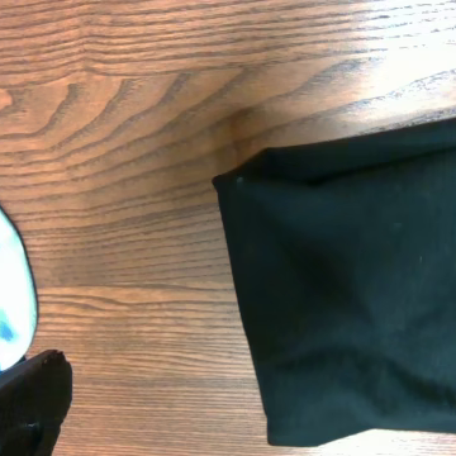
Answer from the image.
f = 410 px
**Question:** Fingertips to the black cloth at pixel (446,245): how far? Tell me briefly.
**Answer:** 16.3 cm.

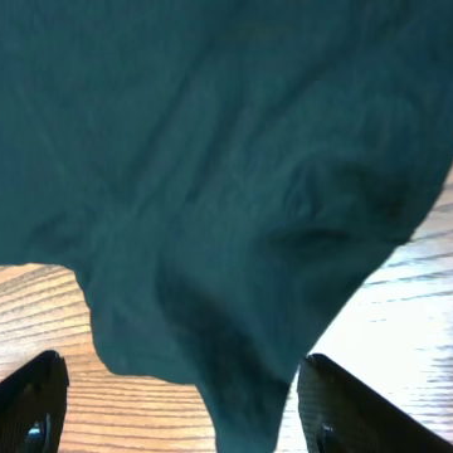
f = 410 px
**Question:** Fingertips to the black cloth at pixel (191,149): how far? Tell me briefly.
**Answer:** 13.7 cm.

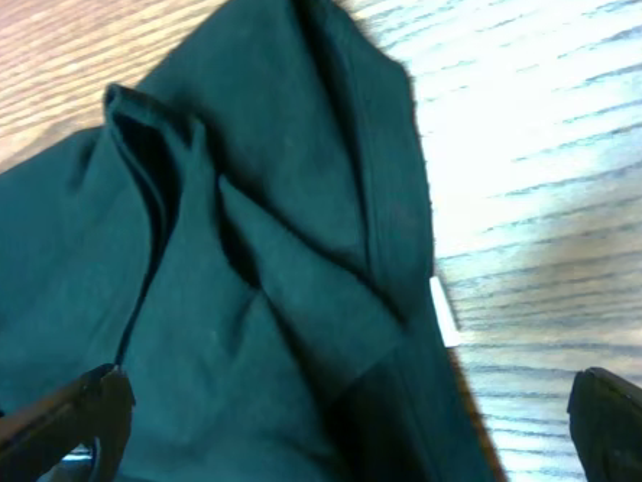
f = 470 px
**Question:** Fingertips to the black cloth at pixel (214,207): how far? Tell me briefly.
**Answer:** 11.8 cm.

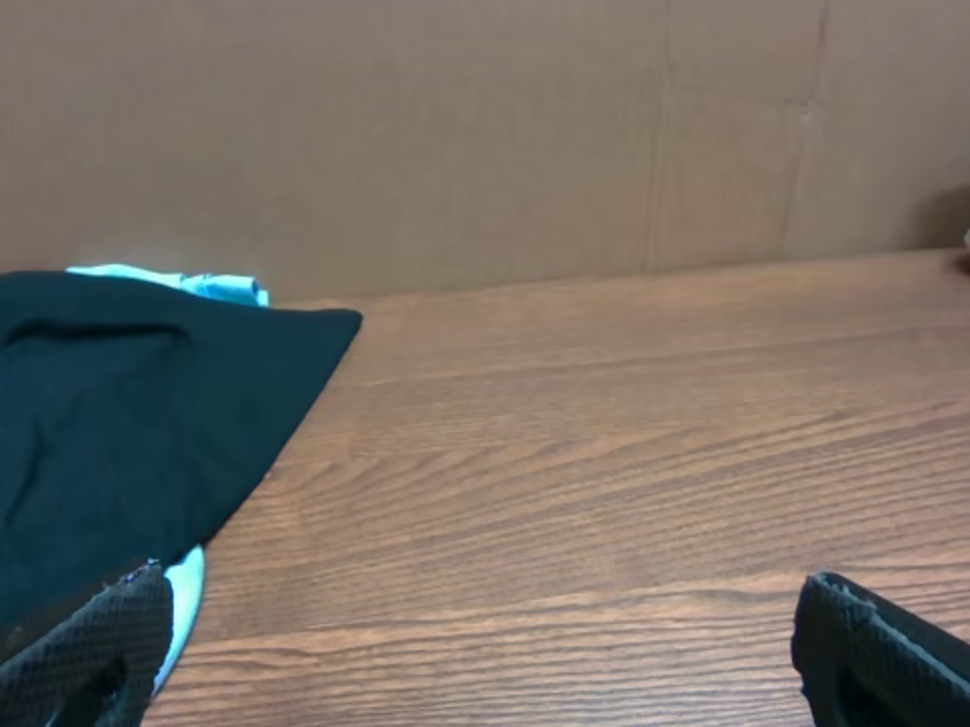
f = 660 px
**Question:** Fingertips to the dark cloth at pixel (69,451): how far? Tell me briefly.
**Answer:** 35.9 cm.

